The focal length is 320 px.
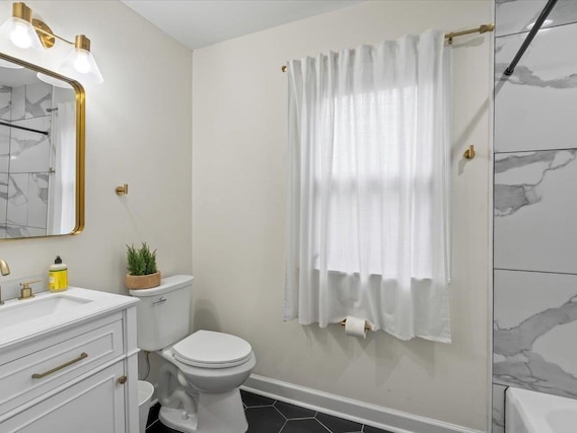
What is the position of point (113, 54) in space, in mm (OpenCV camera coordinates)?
(-1001, -925, 1806)

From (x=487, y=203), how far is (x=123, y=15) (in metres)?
2.29

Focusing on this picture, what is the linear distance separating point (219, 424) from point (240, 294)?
778mm

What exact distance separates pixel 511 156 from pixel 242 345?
172cm

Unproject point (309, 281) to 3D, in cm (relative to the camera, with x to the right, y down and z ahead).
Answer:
(12, 38, 185)

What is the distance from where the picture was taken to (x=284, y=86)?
2057mm

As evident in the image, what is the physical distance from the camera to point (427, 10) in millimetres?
1707

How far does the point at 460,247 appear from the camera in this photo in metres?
1.66

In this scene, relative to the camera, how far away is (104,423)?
4.03 feet

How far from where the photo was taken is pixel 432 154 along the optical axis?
1595mm

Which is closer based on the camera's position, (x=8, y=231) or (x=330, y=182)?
(x=8, y=231)

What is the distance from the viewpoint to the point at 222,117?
2274 mm

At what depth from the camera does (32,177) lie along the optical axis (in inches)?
56.9

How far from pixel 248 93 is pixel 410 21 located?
1062 millimetres

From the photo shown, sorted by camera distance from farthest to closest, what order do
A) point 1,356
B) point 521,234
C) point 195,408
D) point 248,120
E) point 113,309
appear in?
1. point 248,120
2. point 195,408
3. point 521,234
4. point 113,309
5. point 1,356

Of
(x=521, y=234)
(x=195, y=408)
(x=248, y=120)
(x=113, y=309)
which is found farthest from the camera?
(x=248, y=120)

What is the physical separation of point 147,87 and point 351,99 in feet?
4.21

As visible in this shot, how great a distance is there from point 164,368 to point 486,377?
5.93 feet

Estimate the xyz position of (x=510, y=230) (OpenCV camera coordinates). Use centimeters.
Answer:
(108, 7, 154)

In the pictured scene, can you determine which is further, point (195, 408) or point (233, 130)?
point (233, 130)

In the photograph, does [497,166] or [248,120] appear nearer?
[497,166]

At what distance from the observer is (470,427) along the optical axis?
65.3 inches

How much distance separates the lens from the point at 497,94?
5.12ft
